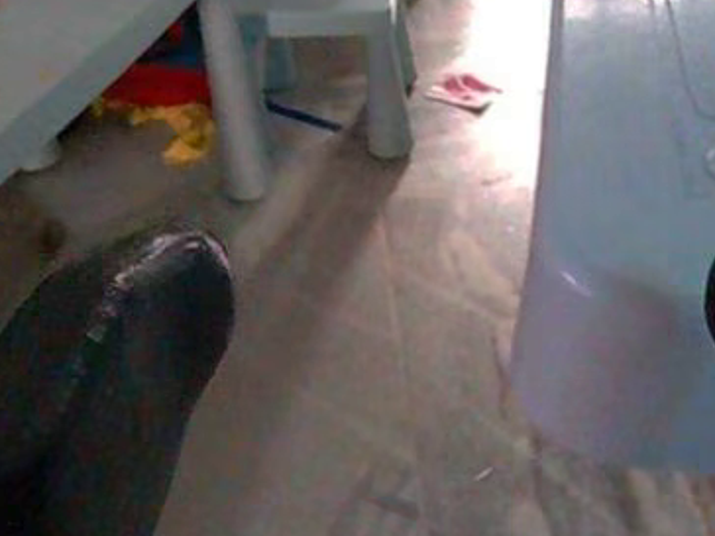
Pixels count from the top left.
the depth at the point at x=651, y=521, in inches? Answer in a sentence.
The estimated depth of the point at x=651, y=521 from the camera is 35.1 inches.
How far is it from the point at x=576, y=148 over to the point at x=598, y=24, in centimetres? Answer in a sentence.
The straight-line distance between the point at x=576, y=148 and the point at x=598, y=24 is 6.5 centimetres.
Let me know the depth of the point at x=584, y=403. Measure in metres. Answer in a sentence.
From where the picture was taken, the point at x=584, y=403 is about 0.153 metres away.
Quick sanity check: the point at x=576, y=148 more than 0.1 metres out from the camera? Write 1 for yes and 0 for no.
1
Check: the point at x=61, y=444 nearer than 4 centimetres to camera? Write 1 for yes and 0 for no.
0
